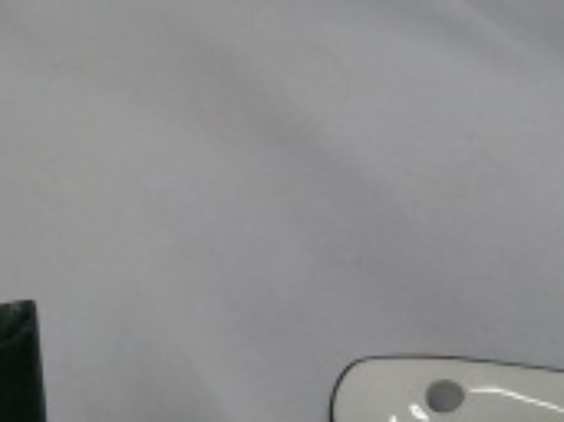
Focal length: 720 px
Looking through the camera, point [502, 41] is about 187 millimetres away.
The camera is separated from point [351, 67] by 185 millimetres.
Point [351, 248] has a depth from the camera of 148 millimetres.
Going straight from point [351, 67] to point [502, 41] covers 40 millimetres.
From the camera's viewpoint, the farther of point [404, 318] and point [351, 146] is point [351, 146].
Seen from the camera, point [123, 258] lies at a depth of 151 millimetres.
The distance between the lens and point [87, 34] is 203 millimetres.
